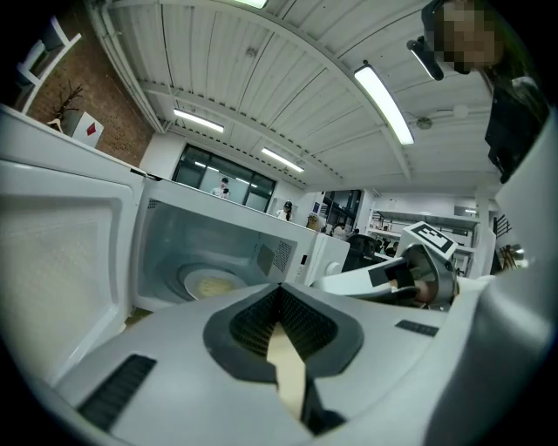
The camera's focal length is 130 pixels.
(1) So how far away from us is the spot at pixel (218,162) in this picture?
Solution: About 3806 mm.
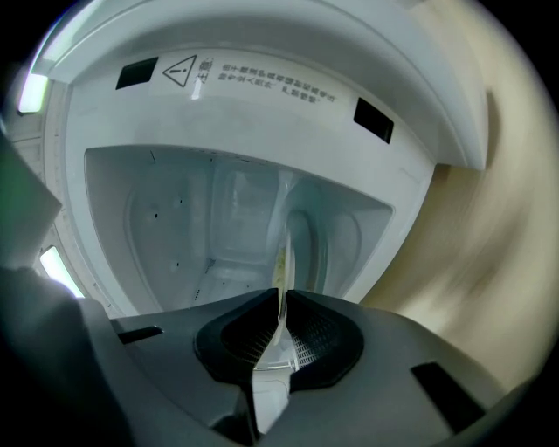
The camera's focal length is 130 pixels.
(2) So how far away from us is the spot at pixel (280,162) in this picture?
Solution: About 64 mm.
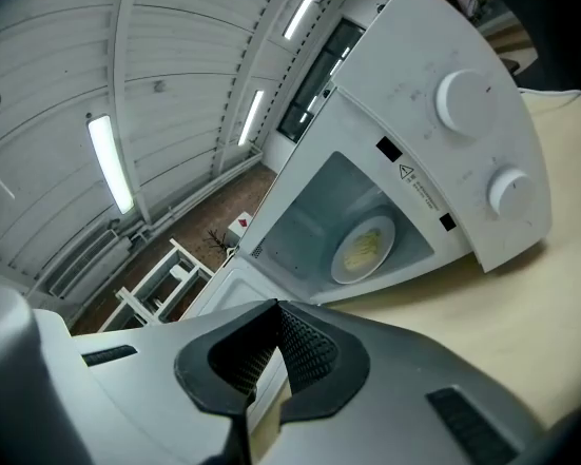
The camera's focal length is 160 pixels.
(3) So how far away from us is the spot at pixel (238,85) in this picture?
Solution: About 1945 mm.
